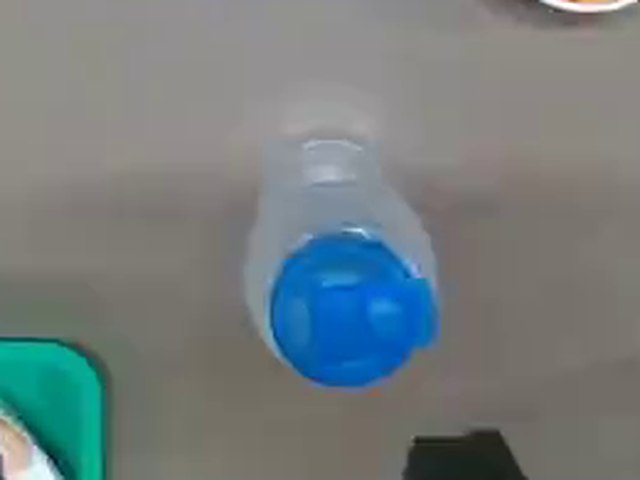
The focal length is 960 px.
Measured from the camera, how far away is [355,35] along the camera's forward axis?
60.2 centimetres

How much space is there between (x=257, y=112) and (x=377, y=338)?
26.1 centimetres

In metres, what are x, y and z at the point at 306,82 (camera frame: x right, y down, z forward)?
(-0.009, -0.102, 0.609)

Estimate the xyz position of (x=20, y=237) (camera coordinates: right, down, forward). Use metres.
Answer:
(-0.200, -0.002, 0.630)

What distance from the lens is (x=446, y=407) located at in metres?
0.664

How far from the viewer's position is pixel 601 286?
646 mm

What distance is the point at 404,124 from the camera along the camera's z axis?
0.616 meters

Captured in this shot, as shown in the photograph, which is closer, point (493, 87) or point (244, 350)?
point (493, 87)

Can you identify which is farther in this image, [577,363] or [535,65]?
[577,363]

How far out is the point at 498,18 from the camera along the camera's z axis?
601 millimetres

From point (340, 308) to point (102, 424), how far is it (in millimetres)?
310

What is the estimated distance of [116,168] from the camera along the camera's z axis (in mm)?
620

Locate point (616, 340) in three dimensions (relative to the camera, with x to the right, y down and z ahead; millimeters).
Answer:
(197, 66, 655)

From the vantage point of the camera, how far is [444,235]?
2.084 feet

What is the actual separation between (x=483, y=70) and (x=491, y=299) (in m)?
0.152

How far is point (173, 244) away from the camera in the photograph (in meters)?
0.633

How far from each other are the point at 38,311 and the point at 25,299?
1.2 cm

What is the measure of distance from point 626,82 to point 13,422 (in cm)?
45.6

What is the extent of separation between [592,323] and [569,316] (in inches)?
0.62

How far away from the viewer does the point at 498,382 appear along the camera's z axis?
2.168 ft

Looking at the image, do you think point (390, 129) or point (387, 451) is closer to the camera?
point (390, 129)
